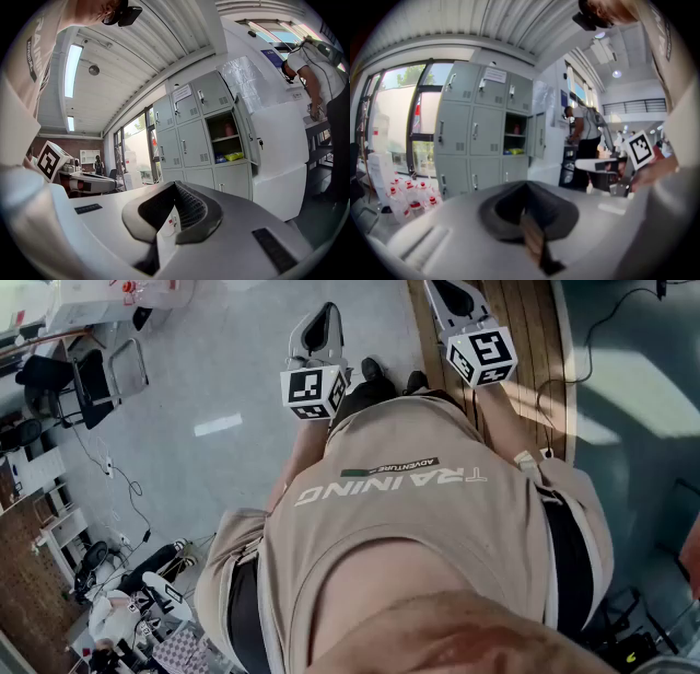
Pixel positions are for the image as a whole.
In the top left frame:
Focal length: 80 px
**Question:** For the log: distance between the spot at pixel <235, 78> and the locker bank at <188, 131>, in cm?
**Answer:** about 74.5 cm

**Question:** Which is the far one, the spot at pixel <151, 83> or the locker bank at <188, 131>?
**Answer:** the spot at pixel <151, 83>

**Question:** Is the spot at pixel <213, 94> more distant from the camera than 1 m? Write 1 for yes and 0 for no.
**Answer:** 0

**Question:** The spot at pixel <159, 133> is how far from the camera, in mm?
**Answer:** about 1001 mm

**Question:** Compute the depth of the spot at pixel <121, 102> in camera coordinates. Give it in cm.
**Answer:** about 221.9 cm

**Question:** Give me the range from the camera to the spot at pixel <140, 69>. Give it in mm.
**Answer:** about 1371 mm

